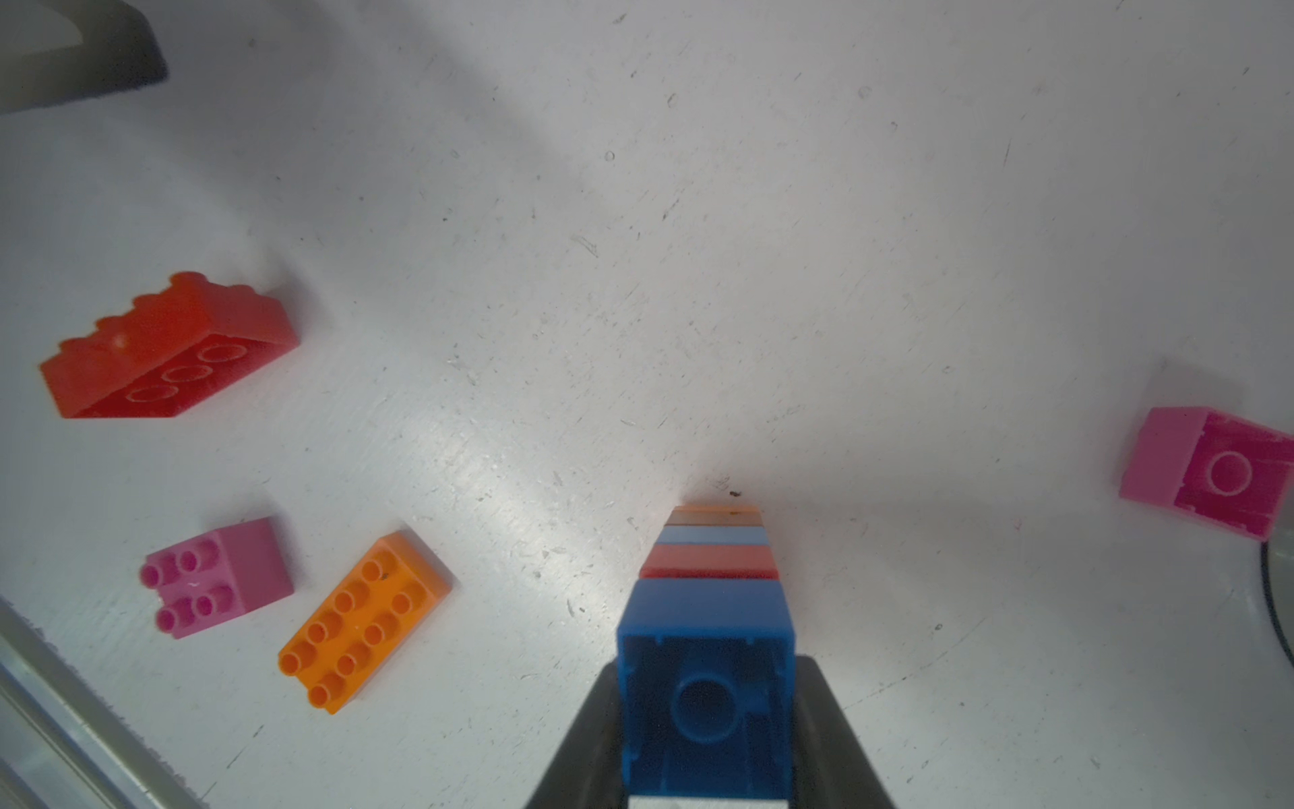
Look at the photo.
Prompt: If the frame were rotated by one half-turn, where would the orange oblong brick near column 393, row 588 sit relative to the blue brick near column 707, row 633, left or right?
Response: right

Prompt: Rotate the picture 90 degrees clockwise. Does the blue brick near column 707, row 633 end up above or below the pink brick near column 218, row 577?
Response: below

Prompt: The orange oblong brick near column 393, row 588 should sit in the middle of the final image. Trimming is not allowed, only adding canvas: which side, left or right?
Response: left

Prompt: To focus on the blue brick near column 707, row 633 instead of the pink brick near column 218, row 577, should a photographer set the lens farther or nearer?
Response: nearer

